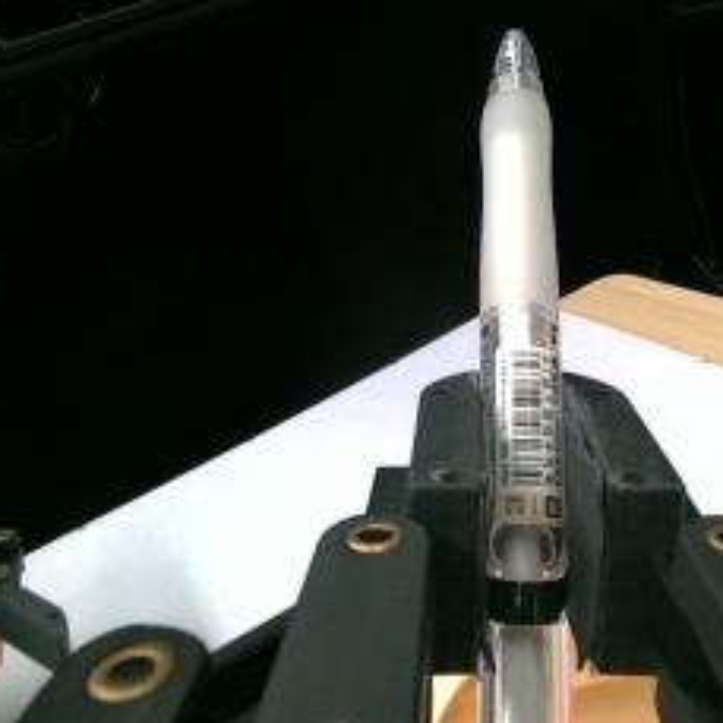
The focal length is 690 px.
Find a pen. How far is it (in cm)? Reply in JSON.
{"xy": [525, 639], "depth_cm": 8.6}
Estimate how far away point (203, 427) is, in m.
1.031
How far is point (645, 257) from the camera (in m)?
1.418
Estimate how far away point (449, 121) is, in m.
1.096
